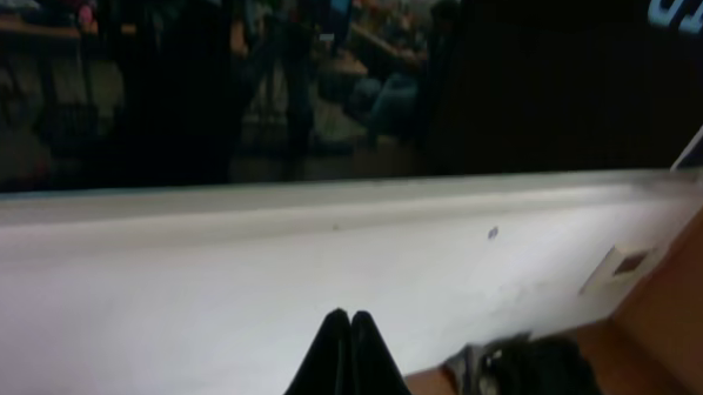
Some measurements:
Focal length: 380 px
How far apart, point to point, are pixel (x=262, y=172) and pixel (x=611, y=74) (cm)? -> roughly 46.7 cm
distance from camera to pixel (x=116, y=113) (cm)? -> It's 31.2 cm away.
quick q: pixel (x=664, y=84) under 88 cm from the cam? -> Yes
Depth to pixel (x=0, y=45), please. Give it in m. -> 0.264 m from the camera.
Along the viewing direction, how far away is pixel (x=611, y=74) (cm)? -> I'd estimate 49.7 cm.
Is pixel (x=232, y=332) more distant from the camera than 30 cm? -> Yes
